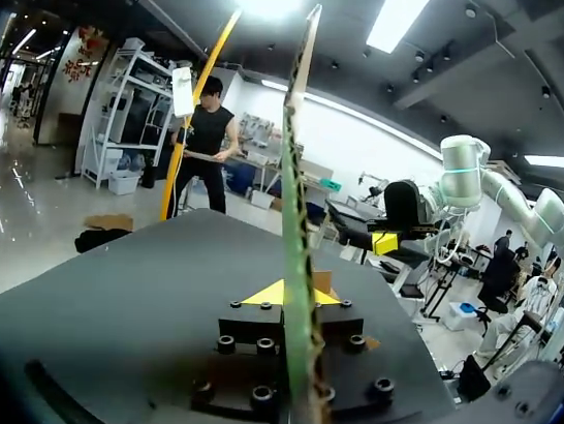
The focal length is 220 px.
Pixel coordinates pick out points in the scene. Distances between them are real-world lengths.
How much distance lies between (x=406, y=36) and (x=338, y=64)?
180.6 cm

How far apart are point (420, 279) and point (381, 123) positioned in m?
3.793

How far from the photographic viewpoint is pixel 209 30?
114.10 inches

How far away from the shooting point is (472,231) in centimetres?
435.5

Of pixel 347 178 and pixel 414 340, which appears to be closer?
pixel 414 340

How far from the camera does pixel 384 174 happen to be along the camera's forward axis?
4594 millimetres

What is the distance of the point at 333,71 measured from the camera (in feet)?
12.792

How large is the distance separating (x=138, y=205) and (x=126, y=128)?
41.78 inches

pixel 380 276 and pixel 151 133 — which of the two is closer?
pixel 380 276

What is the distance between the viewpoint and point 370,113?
410.5cm

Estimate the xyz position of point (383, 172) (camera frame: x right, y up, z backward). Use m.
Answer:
(2.341, 0.906, -4.590)

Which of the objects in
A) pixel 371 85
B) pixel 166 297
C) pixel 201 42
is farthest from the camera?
pixel 371 85

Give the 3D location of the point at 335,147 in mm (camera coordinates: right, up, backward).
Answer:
(1177, 1434, -4605)

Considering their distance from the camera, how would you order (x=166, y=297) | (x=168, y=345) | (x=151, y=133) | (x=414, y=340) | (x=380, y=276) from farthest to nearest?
(x=151, y=133) > (x=380, y=276) > (x=414, y=340) > (x=166, y=297) > (x=168, y=345)

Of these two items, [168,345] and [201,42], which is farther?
[201,42]

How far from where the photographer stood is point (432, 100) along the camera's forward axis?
3203 millimetres

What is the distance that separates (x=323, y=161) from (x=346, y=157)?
0.529 meters

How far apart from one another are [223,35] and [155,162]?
2.873m

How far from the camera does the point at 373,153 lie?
455.0 centimetres

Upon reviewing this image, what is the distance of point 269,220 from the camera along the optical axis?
11.637ft

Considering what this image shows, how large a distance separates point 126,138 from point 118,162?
34.7 centimetres

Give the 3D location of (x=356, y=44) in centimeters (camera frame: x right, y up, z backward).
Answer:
(118.9, 270.6, -262.6)

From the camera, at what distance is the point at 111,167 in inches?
84.41
